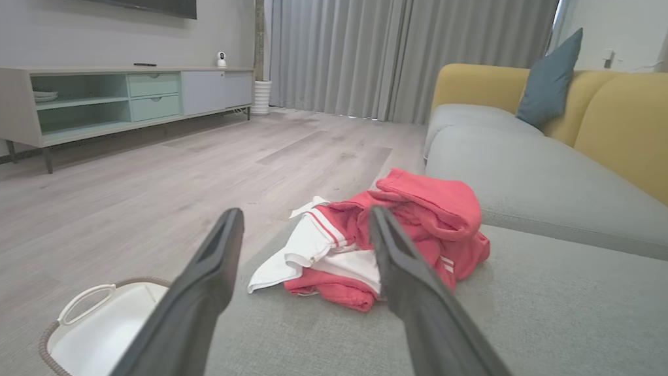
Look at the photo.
Hey, which is nearer the camera, pixel [556, 14] or the low cabinet seen at [114, 100]? -> the low cabinet seen at [114, 100]
Hey, which is nearer the camera, the wood floor seen at [82, 214] or pixel [389, 359]? -> pixel [389, 359]
Hey, which is nearer the camera, pixel [58, 210] or pixel [493, 97]? -> pixel [58, 210]
Hey, which is nearer the camera, pixel [412, 210] or pixel [601, 102]? -> pixel [412, 210]
